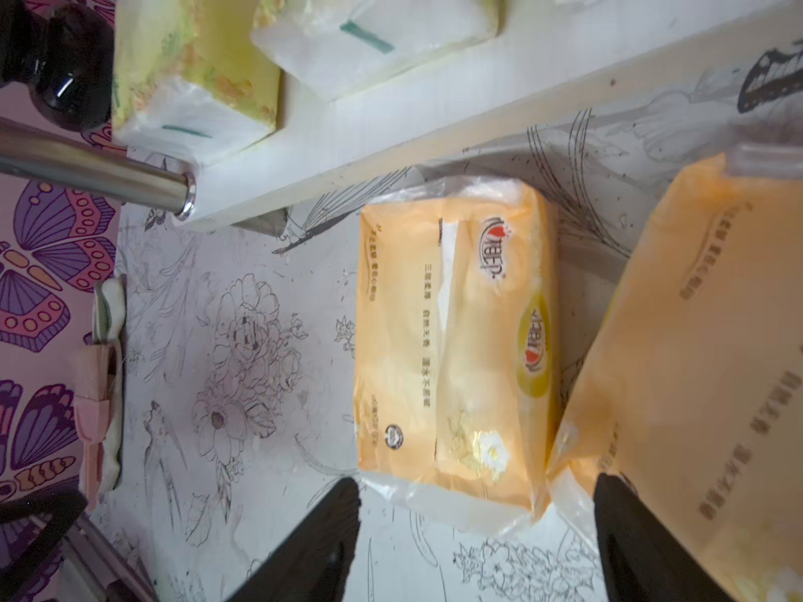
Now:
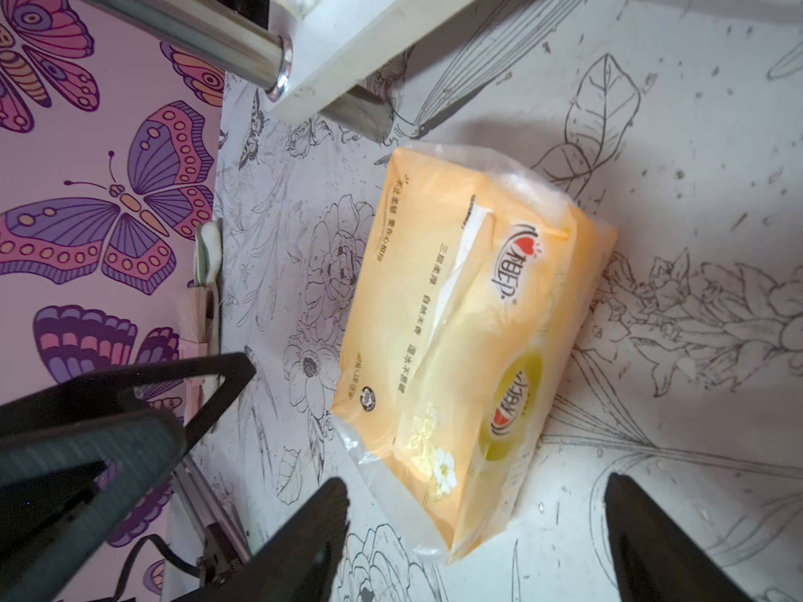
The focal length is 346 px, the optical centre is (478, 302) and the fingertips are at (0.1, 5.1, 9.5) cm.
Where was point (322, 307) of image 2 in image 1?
[229, 368]
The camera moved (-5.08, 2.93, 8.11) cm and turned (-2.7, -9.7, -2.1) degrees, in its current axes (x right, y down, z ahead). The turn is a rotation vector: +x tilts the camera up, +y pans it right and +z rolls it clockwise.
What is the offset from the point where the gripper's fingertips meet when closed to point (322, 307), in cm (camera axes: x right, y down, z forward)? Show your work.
In image 1: (229, 368)
Lens distortion: small, but non-square pixels can throw off triangulation
Estimated depth ≈ 27.0 cm
Right of the camera = (x − centre x) × depth ÷ focal length = (322 − 478) × 27.0 ÷ 346 = -12.2 cm
Down from the camera = (y − centre y) × depth ÷ focal length = (307 − 302) × 27.0 ÷ 346 = 0.4 cm
From the fingertips = (right, down, depth) − fingertips = (-12.2, 0.4, 27.0) − (0.1, 5.1, 9.5) = (-12.3, -4.7, 17.5) cm
If I closed now, would that point be between the fingertips? no
